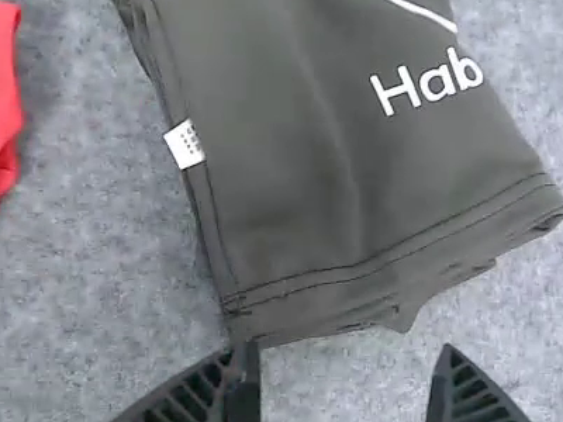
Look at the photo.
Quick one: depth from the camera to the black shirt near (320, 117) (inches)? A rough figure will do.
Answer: 10
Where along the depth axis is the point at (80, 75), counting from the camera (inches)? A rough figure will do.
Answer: 10
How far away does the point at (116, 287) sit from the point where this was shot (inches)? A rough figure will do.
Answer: 10
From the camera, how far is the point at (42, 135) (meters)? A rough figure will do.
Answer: 0.25
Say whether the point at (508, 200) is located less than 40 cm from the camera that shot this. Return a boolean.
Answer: true
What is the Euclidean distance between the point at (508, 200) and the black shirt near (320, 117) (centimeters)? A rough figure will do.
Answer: 9
